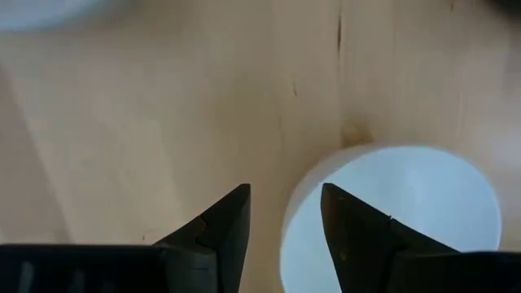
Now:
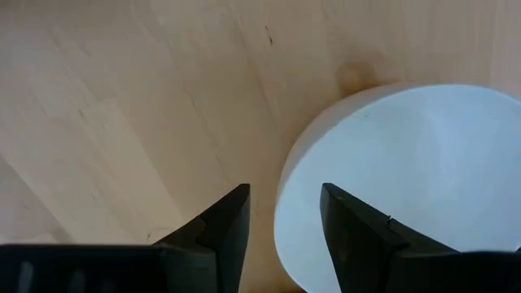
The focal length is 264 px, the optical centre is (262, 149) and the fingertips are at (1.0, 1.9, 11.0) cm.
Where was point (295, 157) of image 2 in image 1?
[301, 195]
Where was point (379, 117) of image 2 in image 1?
[372, 167]
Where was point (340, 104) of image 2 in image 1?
[341, 153]
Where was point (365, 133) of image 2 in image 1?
[359, 179]
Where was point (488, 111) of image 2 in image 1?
[454, 171]
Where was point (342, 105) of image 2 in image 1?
[342, 154]
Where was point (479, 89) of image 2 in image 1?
[447, 155]
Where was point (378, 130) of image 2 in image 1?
[370, 178]
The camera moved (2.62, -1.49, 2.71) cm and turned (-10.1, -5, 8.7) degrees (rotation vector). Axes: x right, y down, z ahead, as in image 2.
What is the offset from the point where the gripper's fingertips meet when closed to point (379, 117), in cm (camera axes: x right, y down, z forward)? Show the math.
Match in image 1: (372, 167)
Lens distortion: small
Without the rotation = (372, 167) rotated by (10.1, 5, -8.7) degrees = (399, 101)
Disparity in x = 399 - 379 = 20 px
Pixels from centre = 399 - 262 = 137 px
Depth = (focal length * move right - pixels from centre * move ahead) / disparity = (264 * 2.62 - 137 * 2.71) / 20 = (691.68 - 371.27) / 20 = 320.41 / 20 = 16.0 cm
Right of the camera = (x - centre x) * depth / focal length = (379 - 262) * 16.0 / 264 = 7.1 cm
Down from the camera = (y - centre y) * depth / focal length = (117 - 149) * 16.0 / 264 = -1.9 cm
From the fingertips = (right, down, depth) - fingertips = (7.1, -1.9, 16.0) - (1.0, 1.9, 11.0) = (6.1, -3.8, 5.0) cm
Between the fingers? no
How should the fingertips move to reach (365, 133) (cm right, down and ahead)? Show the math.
Match in image 1: (359, 179)
Lens distortion: small
Without the rotation = (359, 179) rotated by (10.1, 5, -8.7) degrees = (386, 115)
Disparity in x = 386 - 365 = 21 px
Pixels from centre = 386 - 262 = 124 px
Depth = (focal length * move right - pixels from centre * move ahead) / disparity = (264 * 2.62 - 124 * 2.71) / 21 = (691.68 - 336.04) / 21 = 355.64 / 21 = 16.9 cm
Right of the camera = (x - centre x) * depth / focal length = (365 - 262) * 16.9 / 264 = 6.6 cm
Down from the camera = (y - centre y) * depth / focal length = (133 - 149) * 16.9 / 264 = -1.0 cm
From the fingertips = (right, down, depth) - fingertips = (6.6, -1.0, 16.9) - (1.0, 1.9, 11.0) = (5.6, -2.9, 5.9) cm
Between the fingers? no
